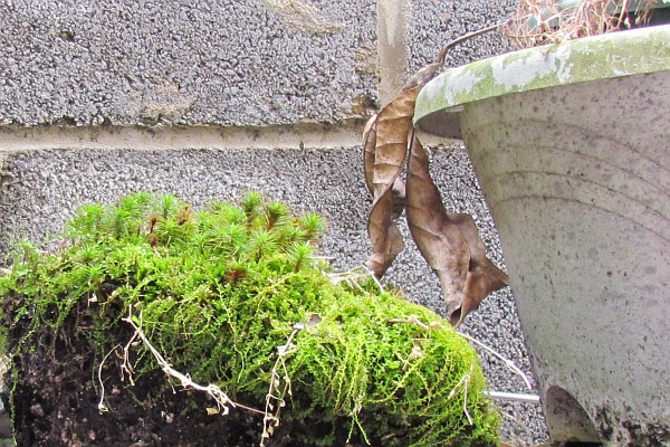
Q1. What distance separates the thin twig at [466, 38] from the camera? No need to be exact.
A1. 46 centimetres.

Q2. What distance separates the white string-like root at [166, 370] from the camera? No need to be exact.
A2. 38 centimetres.

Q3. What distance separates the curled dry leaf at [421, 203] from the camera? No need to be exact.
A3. 46 centimetres.

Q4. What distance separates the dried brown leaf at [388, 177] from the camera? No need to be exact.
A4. 46 centimetres.

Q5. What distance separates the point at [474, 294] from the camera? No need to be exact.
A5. 45 centimetres.

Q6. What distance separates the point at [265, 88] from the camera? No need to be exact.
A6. 56 centimetres.

